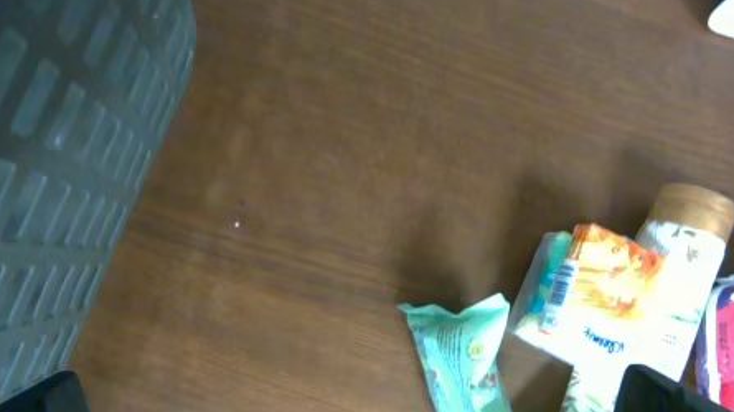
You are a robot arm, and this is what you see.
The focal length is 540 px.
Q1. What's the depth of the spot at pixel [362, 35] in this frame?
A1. 39.3 centimeters

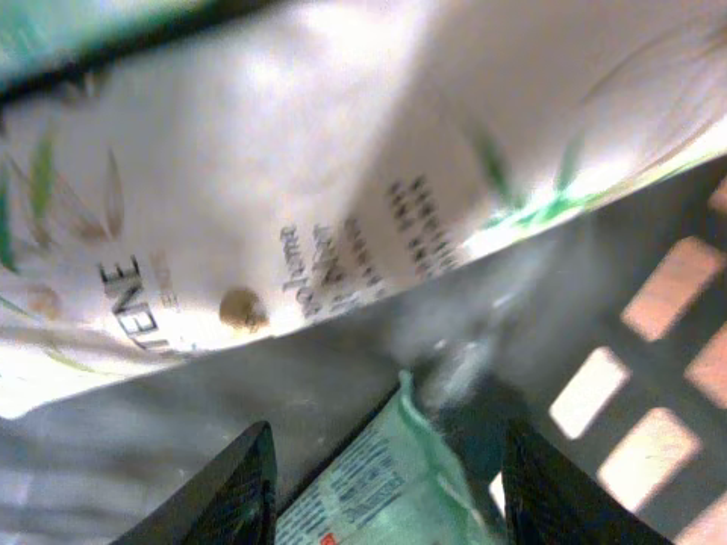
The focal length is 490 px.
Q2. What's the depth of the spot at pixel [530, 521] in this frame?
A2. 7.6 centimeters

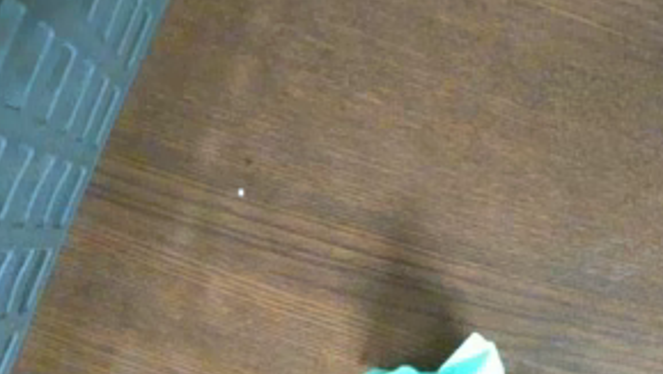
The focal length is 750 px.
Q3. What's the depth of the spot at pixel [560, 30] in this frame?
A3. 37.4 centimeters

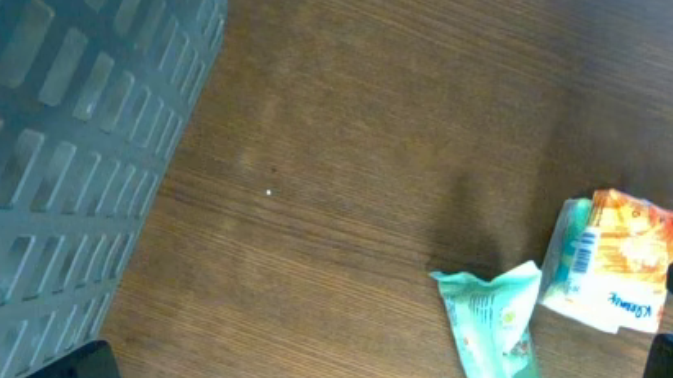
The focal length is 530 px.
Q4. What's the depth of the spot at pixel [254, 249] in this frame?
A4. 36.6 centimeters

